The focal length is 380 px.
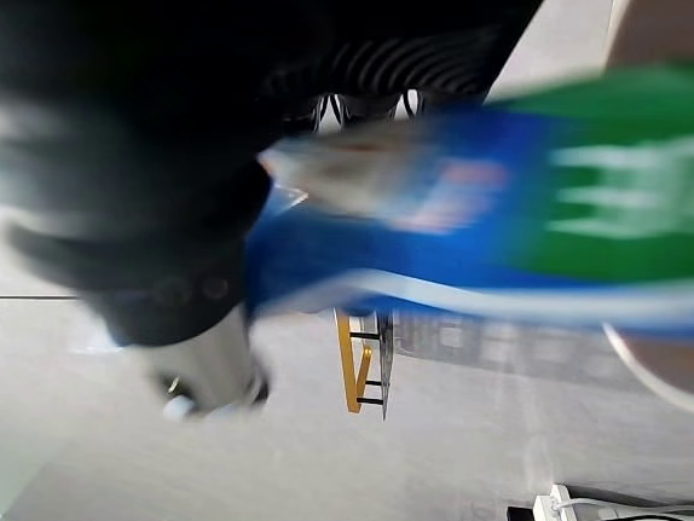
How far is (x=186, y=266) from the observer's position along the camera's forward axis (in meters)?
0.060

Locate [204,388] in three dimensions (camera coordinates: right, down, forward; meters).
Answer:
(-0.032, 0.029, 0.083)

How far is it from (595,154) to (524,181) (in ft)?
0.045

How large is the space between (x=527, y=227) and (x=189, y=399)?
0.290 feet

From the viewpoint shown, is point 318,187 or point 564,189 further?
point 318,187

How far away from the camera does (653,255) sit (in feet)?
0.257

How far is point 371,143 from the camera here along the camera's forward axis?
4.00 inches

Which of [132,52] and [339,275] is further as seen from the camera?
[339,275]

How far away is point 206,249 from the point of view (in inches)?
2.45

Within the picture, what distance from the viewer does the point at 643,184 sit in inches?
3.11

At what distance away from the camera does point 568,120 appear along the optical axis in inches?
3.27

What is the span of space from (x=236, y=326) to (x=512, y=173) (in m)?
0.066

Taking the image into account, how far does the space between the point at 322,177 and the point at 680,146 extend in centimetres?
7.5

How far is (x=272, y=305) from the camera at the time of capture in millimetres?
103

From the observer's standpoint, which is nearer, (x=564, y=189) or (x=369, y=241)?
(x=564, y=189)

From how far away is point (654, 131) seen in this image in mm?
79

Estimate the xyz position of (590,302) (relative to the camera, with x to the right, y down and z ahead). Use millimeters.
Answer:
(52, 9, 84)
